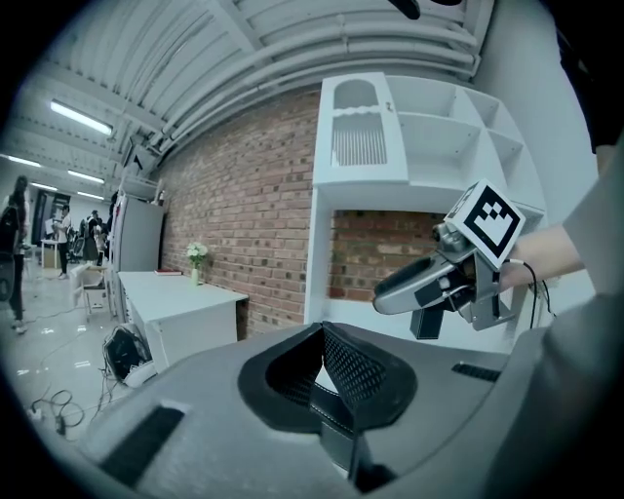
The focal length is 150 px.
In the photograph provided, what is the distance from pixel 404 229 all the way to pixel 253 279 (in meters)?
0.887

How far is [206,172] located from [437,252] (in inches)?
69.28

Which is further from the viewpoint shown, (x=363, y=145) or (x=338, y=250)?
(x=338, y=250)

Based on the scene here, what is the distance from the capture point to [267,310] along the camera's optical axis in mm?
829

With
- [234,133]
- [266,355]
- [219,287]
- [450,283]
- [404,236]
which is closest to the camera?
[266,355]

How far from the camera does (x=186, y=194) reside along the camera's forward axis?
123.8cm

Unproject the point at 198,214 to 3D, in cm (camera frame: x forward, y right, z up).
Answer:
(112.0, -107.5, 31.7)

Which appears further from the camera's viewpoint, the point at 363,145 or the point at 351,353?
the point at 363,145

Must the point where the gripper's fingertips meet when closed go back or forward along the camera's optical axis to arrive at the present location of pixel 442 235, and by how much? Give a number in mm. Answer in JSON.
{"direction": "forward", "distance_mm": 39}

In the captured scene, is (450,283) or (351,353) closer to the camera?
(351,353)

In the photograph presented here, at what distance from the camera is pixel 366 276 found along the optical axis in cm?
68.3

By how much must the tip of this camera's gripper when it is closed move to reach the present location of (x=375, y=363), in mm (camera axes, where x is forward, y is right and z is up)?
(-54, 20, 0)

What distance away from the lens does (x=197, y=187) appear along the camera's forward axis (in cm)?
117.3

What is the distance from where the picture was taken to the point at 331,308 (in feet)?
2.097

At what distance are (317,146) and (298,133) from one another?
1.999 feet

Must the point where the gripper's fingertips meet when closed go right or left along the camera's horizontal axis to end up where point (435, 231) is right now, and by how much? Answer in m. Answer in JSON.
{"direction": "right", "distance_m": 0.150}

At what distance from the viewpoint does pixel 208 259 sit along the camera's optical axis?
3.366ft

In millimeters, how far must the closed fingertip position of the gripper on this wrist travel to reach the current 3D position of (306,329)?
21

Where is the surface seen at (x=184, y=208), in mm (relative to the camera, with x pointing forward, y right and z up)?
(1225, -1388, 439)

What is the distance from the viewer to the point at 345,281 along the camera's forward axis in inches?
27.99

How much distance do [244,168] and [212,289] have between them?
3.031 feet

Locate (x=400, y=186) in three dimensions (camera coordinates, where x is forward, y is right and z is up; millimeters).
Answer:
(397, 257, 193)

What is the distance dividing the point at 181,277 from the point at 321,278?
131.8 cm

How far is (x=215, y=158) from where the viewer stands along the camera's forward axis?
112.3 centimetres

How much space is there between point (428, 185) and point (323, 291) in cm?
54.0

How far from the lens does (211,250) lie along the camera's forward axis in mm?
1020

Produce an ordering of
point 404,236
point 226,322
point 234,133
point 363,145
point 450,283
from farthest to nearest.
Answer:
1. point 234,133
2. point 226,322
3. point 404,236
4. point 363,145
5. point 450,283
